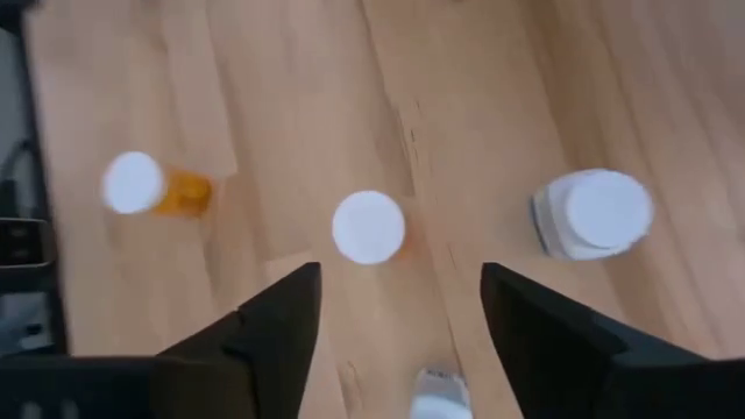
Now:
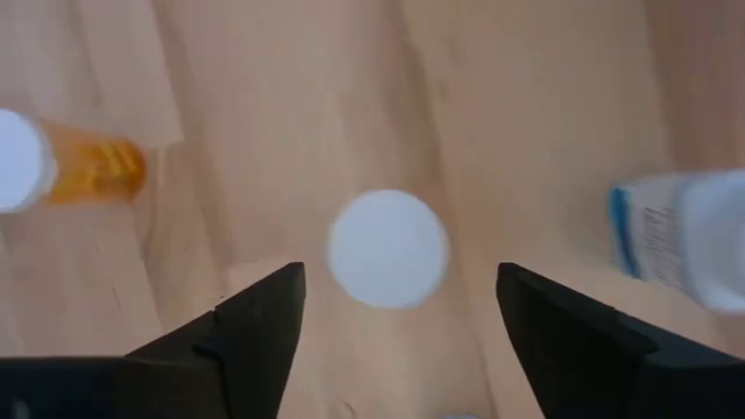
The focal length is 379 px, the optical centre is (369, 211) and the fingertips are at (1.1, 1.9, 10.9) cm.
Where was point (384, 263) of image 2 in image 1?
[368, 234]
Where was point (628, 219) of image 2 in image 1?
[537, 214]
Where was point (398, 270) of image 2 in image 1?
[376, 238]
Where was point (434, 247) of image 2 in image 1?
[399, 225]
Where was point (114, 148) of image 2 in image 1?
[194, 179]
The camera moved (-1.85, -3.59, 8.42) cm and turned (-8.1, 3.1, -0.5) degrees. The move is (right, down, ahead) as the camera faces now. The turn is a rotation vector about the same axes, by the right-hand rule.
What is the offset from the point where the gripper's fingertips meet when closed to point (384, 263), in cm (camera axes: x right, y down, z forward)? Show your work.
Match in image 1: (368, 234)
Lens distortion: small
Without the rotation = (368, 234) rotated by (8.1, -3.1, 0.5) degrees = (347, 180)
Parallax in y = 180 - 263 = -83 px
Pixels from centre = 180 - 211 = -31 px
Depth = (focal length × move down - pixels from centre × move ahead) / parallax = (379 × (-3.59) - (-31) × 8.42) / (-83) = (-1360.61 - (-261.02)) / (-83) = -1099.59 / (-83) = 13.2 cm
Right of the camera = (x - centre x) × depth / focal length = (384 - 369) × 13.2 / 379 = 0.5 cm
Down from the camera = (y - centre y) × depth / focal length = (263 - 211) × 13.2 / 379 = 1.8 cm
Offset = (right, down, depth) - fingertips = (0.5, 1.8, 13.2) - (1.1, 1.9, 10.9) = (-0.6, -0.1, 2.3) cm
Between the fingers? no
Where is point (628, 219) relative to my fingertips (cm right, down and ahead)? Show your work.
Match in image 1: (537, 214)
Lens distortion: small
Without the rotation = (537, 214) rotated by (8.1, -3.1, 0.5) degrees = (515, 162)
Parallax in x = 515 - 628 = -113 px
Pixels from centre = 515 - 369 = 146 px
Depth = (focal length × move right - pixels from centre × move ahead) / parallax = (379 × (-1.85) - 146 × 8.42) / (-113) = (-701.15 - 1229.32) / (-113) = -1930.47 / (-113) = 17.1 cm
Right of the camera = (x - centre x) × depth / focal length = (628 - 369) × 17.1 / 379 = 11.7 cm
Down from the camera = (y - centre y) × depth / focal length = (219 - 211) × 17.1 / 379 = 0.4 cm
Offset = (right, down, depth) - fingertips = (11.7, 0.4, 17.1) - (1.1, 1.9, 10.9) = (10.6, -1.5, 6.2) cm
Between the fingers? no
